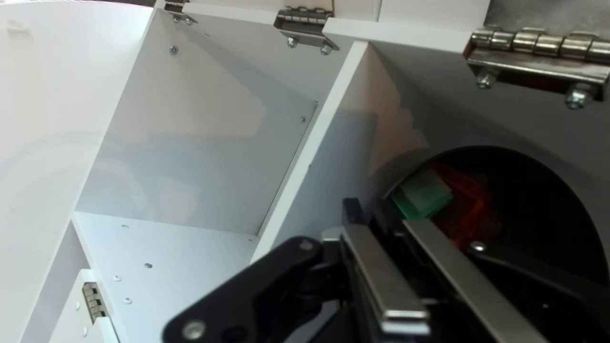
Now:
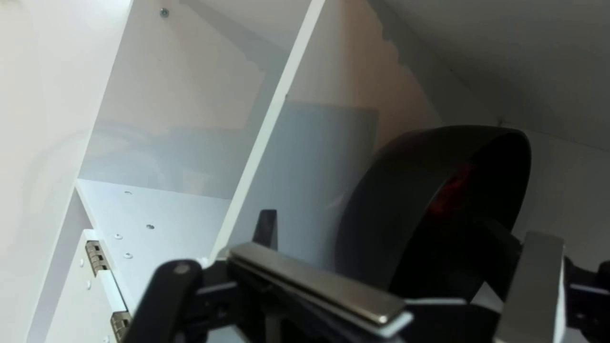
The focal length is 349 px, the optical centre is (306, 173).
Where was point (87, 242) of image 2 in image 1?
[85, 284]
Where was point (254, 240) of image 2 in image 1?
on the gripper
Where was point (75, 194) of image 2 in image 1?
[71, 227]
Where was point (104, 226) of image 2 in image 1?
[102, 266]
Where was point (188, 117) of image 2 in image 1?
[190, 150]
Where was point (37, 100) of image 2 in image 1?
[38, 130]
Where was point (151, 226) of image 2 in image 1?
[149, 265]
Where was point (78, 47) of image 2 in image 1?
[84, 79]
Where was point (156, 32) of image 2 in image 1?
[164, 68]
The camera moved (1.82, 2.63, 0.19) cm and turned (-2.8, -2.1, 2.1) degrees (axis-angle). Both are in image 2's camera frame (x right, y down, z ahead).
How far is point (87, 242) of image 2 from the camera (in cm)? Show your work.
Match in image 1: (85, 284)
Lens distortion: small
Without the rotation = (85, 284) rotated by (2.8, 2.1, -2.1) degrees = (109, 271)
Shift in y = 271 - 242 = 29 px
Pixels from centre = 271 - 173 = 98 px
Depth = (focal length * move down - pixels from centre * move ahead) / shift = (349 * 2.63 - 98 * 0.19) / 29 = (917.87 - 18.62) / 29 = 899.25 / 29 = 31.0 cm
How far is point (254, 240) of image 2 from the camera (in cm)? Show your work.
Match in image 1: it moves with the camera, so can't triangulate
Depth by eye ≈ 13.4 cm
